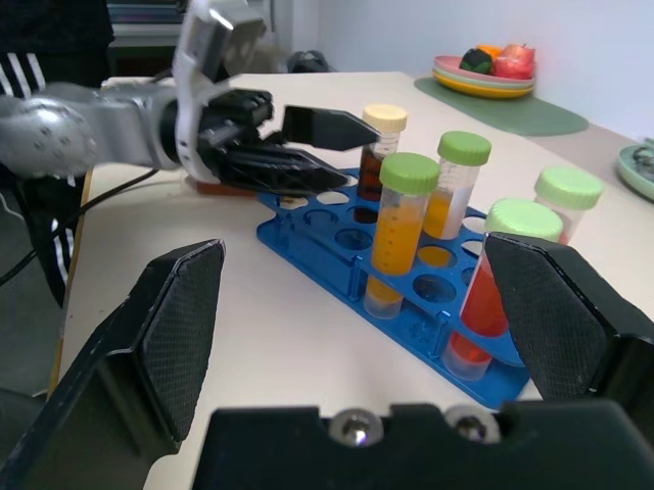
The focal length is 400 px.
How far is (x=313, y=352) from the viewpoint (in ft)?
0.863

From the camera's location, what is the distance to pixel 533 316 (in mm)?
82

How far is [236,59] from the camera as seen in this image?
0.248m

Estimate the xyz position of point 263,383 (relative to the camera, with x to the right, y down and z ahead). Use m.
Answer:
(-0.036, 0.083, 0.242)

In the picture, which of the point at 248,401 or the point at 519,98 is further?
the point at 519,98

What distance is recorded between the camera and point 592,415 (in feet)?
0.156

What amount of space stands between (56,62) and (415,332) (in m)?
0.989

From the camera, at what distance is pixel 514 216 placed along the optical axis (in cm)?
19.4

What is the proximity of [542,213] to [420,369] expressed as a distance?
122 millimetres

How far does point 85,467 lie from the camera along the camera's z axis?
57 millimetres

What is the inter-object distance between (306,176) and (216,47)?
3.51 inches

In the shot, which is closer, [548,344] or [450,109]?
[548,344]

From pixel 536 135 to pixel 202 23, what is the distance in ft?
1.872

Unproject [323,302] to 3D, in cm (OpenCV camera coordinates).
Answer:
(0.0, 4.3, 29.9)

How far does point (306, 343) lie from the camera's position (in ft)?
0.879

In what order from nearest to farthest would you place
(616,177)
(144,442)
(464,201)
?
(144,442) < (464,201) < (616,177)

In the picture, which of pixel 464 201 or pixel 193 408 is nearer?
pixel 193 408

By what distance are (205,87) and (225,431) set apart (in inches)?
9.87

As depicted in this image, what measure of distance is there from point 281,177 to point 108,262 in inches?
6.49

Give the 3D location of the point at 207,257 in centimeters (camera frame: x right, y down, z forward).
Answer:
(-2.6, 0.3, 9.2)

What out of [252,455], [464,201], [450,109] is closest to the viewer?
[252,455]

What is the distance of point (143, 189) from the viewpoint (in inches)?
16.09

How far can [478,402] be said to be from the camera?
0.790 ft
